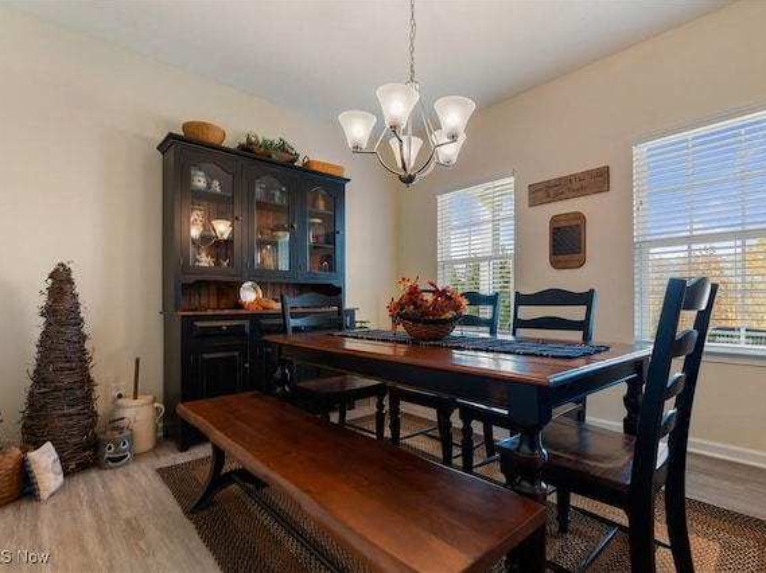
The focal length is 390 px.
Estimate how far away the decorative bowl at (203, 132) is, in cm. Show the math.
Opposite edges: (181, 126), (226, 137)
Actual size ≈ 34.1 cm
Size in the image = √((226 − 181)² + (137 − 126)²) = 46 px
Depth = focal length × actual size / size in the image = 390 × 34.1 / 46 = 289.1 cm
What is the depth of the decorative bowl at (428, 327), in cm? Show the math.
Opposite edges: (396, 320), (458, 322)
Actual size ≈ 29.2 cm
Size in the image = √((458 − 396)² + (322 − 320)²) = 62 px
Depth = focal length × actual size / size in the image = 390 × 29.2 / 62 = 183.7 cm
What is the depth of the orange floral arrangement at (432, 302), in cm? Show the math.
Opposite edges: (386, 306), (468, 304)
Actual size ≈ 38.9 cm
Size in the image = √((468 − 386)² + (306 − 304)²) = 82 px
Depth = focal length × actual size / size in the image = 390 × 38.9 / 82 = 185.0 cm
